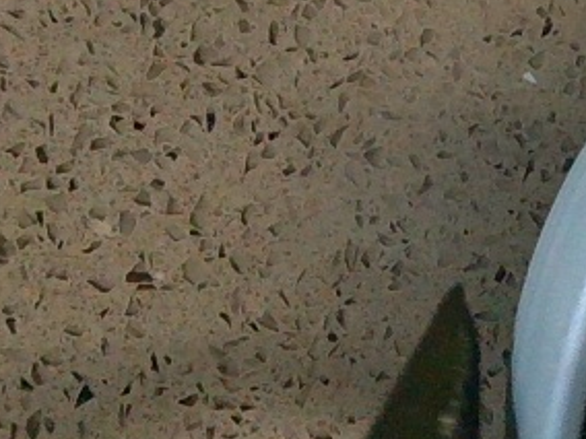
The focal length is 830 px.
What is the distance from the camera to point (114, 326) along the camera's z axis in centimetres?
11.6

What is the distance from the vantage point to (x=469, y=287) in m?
0.124

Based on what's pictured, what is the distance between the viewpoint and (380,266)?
12.2 cm

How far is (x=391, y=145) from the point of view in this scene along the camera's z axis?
12.2cm

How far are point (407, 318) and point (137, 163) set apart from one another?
0.146 ft

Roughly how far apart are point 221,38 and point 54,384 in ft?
0.168

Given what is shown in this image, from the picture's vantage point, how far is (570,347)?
0.071 m

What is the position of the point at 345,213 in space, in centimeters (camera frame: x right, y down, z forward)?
(0.8, -0.1, 12.1)

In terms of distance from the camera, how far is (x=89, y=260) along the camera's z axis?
0.116 m

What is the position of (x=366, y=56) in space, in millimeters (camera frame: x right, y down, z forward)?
(11, -24, 120)

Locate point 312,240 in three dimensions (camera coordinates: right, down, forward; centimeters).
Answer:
(0.3, 0.3, 12.0)

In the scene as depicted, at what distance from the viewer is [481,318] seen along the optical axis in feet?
0.406

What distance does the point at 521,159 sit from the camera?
4.92 inches

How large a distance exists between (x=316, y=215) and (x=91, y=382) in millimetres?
37

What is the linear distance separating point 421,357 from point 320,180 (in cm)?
4.1

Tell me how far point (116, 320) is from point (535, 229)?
6.3cm

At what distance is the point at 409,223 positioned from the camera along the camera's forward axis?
0.123 meters
